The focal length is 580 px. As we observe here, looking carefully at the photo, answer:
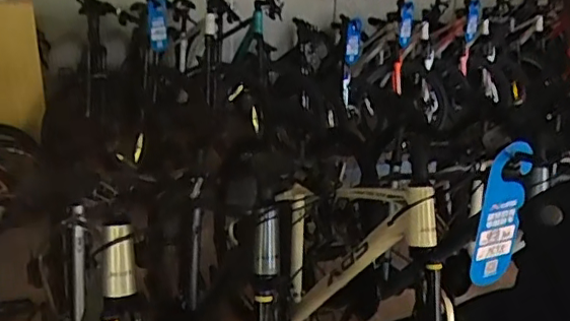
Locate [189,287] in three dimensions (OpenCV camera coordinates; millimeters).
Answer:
(-257, 342, 1569)

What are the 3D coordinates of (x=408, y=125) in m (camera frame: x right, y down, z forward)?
(0.358, -0.102, 1.695)

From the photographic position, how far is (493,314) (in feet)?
1.44

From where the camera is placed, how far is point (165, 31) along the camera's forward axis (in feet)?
8.92

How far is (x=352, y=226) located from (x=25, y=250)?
108.5 cm

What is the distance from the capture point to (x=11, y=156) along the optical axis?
263.2cm

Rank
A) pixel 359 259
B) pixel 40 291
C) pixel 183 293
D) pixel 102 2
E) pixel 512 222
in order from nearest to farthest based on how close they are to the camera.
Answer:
pixel 512 222
pixel 359 259
pixel 183 293
pixel 40 291
pixel 102 2

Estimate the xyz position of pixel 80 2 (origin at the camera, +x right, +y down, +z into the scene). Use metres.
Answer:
(-0.945, -0.730, 2.703)

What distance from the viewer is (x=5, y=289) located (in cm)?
178.4

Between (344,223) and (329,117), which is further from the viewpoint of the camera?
(329,117)

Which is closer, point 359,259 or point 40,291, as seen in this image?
point 359,259

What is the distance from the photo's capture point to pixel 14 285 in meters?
1.79

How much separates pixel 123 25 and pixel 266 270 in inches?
77.97

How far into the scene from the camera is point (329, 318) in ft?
6.01

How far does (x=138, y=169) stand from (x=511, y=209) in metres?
2.07

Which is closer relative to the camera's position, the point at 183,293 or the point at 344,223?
the point at 183,293

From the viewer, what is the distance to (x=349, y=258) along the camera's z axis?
1390mm

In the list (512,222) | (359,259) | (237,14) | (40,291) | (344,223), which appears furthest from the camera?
(237,14)

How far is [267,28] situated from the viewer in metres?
2.83

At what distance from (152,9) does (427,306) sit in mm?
1945

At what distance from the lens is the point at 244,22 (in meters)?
2.87

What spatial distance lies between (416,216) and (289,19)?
191.4 cm

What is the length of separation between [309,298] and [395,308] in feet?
1.07
